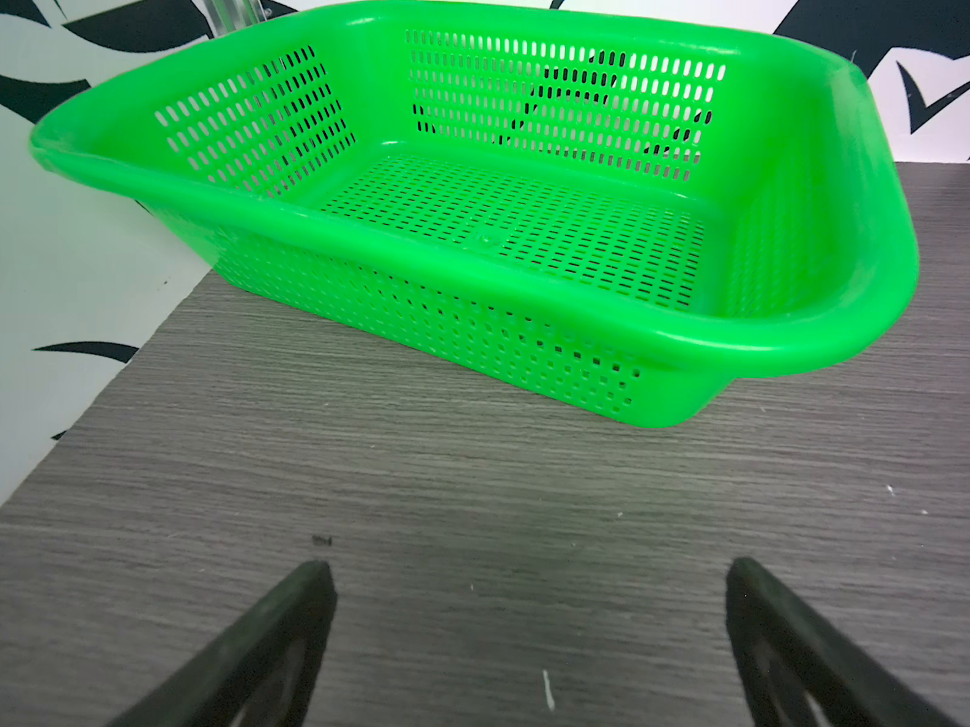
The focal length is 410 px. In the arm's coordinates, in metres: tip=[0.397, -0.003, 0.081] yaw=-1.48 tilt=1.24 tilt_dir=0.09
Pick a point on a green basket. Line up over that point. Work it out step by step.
Green basket: at (759, 346)
Spot straight below the gripper: (522, 652)
Error right in the picture ≈ 0.059 m
Error up in the picture ≈ 0.040 m
Picture right, in the arm's axes = (cos(yaw), sin(yaw)) = (cos(-1.48), sin(-1.48)) = (0.091, -0.996)
Picture up, in the arm's axes = (-sin(yaw), cos(yaw)) = (0.996, 0.091)
Move = error right * picture right + error up * picture up = 0.059 * (0.091, -0.996) + 0.040 * (0.996, 0.091) = (0.045, -0.055) m
New position = tip + move = (0.397, -0.003) + (0.045, -0.055) = (0.442, -0.058) m
Length of the move = sqrt(0.045^2 + (-0.055)^2) = 0.071 m
Lined up before moving (within 0.02 m)? 0.071 >= 0.02, so no
